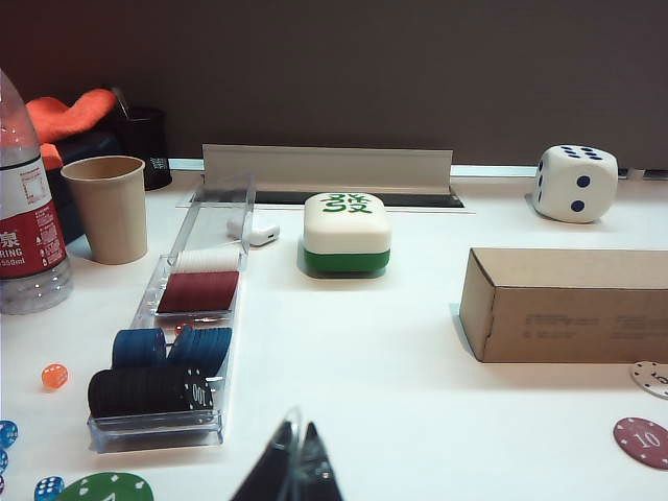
Input: Which is the far one, the bottle or the white-and-green case?
Output: The white-and-green case
Input: Depth check: which is nearer the camera, the white chip seen at <652, 379> or the paper cup?
Output: The white chip
Input: For this image, determine the depth of the red chip seen at <642, 442>.
Output: 0.299 m
Input: Please, the length of the paper cup?
Output: 0.109 m
